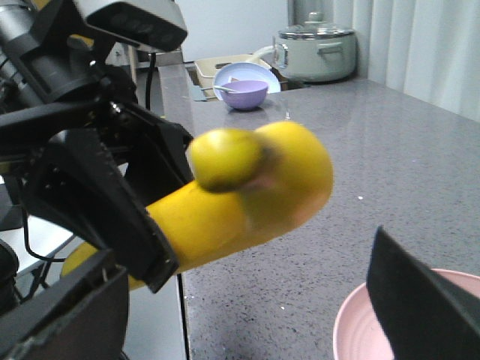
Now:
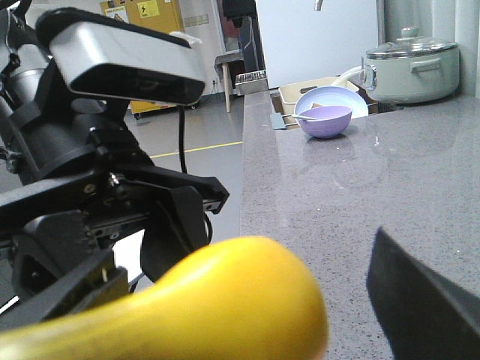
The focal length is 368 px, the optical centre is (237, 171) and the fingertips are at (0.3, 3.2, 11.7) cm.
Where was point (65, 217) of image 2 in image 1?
[85, 133]
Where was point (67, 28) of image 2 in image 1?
out of view
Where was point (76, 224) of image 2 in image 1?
[94, 140]
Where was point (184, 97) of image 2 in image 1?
[167, 45]
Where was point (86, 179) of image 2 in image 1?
[90, 106]
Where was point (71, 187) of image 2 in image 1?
[78, 112]
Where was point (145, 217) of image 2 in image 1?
[130, 149]
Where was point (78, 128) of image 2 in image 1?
[75, 61]
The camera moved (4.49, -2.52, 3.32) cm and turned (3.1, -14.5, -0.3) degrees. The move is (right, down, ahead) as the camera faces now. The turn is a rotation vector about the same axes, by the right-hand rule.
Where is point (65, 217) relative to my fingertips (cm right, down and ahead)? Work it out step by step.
Same point in image 1: (85, 133)
Lens distortion: small
Without the rotation = (85, 133) rotated by (-3.1, 14.5, 0.3) degrees = (186, 154)
Shift in x = 186 − 65 = 121 px
Pixels from centre = 186 − 237 = -51 px
Depth = (focal length × move right − pixels from centre × move ahead) ÷ shift = (368 × 4.49 − (-51) × 3.32) ÷ 121 = (1652.32 − (-169.32)) ÷ 121 = 1821.64 ÷ 121 = 15.1 cm
Right of the camera = (x − centre x) × depth ÷ focal length = (65 − 237) × 15.1 ÷ 368 = -7.1 cm
Down from the camera = (y − centre y) × depth ÷ focal length = (217 − 171) × 15.1 ÷ 368 = 1.9 cm
Offset = (right, down, depth) − fingertips = (-7.1, 1.9, 15.1) − (0.3, 3.2, 11.7) = (-7.4, -1.3, 3.4) cm
Would the fingertips close on that exact spot? no
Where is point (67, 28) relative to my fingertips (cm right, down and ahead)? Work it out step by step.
Same point in image 1: out of view, so can't triangulate
Depth ≈ 15.5 cm
Right of the camera = (x − centre x) × depth ÷ focal length = (67 − 237) × 15.5 ÷ 368 = -7.2 cm
Down from the camera = (y − centre y) × depth ÷ focal length = (28 − 171) × 15.5 ÷ 368 = -6.0 cm
Offset = (right, down, depth) − fingertips = (-7.2, -6.0, 15.5) − (0.3, 3.2, 11.7) = (-7.5, -9.2, 3.8) cm
Would the fingertips close on that exact spot? no
